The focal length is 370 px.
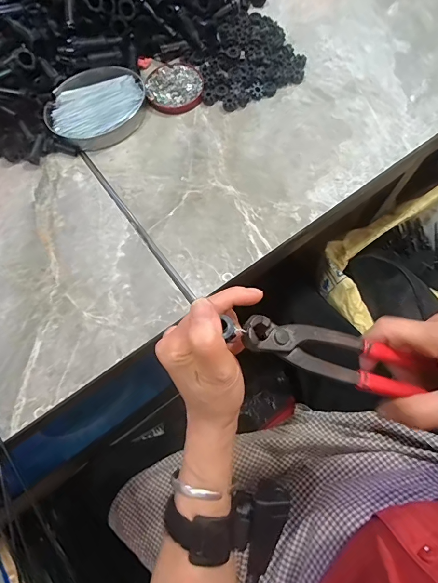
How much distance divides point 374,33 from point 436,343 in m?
0.513

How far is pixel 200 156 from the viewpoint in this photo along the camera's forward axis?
0.478 m

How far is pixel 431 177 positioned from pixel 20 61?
110.5 cm

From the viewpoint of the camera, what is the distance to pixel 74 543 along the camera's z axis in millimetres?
895

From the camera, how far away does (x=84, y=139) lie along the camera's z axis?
1.576 feet

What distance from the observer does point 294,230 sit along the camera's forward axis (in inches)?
17.14

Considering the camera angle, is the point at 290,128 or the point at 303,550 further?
the point at 290,128

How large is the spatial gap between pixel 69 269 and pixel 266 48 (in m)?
0.409

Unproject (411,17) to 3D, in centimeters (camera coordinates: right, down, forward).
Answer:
(28.8, -41.0, 54.7)

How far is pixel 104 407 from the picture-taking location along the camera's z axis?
1.069 meters

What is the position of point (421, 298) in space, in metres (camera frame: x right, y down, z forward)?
(0.334, 0.012, 0.602)

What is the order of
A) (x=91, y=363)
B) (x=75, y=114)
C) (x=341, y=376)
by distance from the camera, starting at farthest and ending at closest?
(x=75, y=114) > (x=91, y=363) > (x=341, y=376)

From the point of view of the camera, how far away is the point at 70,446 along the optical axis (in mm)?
1036

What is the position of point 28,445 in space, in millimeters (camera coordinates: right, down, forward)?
(-511, 414, 981)

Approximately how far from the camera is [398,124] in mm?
485

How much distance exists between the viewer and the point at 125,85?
1.632 feet

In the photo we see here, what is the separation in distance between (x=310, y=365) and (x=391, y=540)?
15.0 cm

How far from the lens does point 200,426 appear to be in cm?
28.7

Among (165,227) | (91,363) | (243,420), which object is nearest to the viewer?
(91,363)

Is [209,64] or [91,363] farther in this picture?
[209,64]

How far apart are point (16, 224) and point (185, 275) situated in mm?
221

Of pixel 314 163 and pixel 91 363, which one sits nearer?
pixel 91 363

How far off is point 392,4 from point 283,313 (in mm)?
537
